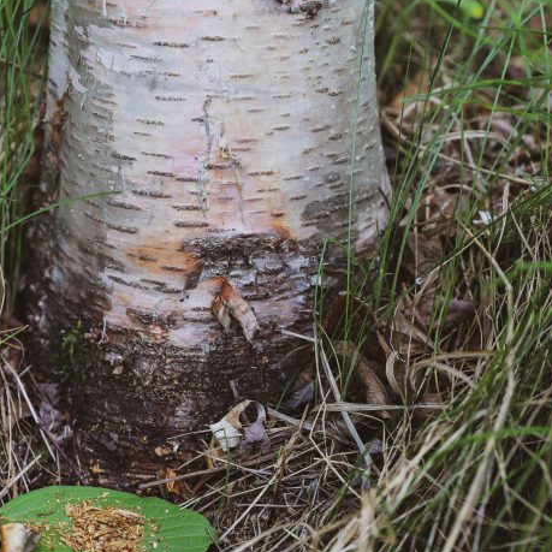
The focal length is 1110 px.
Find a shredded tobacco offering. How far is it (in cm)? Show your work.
Pixel: (105, 532)
Endpoints: (31, 526), (156, 541)
Apparent size = √((156 − 31)² + (541 − 526)²) = 126 px
True size ≈ 7.2 cm
Depth = focal length × true size / apparent size = 1110 × 7.2 / 126 = 63.4 cm
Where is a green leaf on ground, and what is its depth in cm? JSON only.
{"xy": [156, 545], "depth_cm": 62.9}
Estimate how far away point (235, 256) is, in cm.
64.9
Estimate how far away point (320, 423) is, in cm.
66.6
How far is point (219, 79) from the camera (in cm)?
59.9
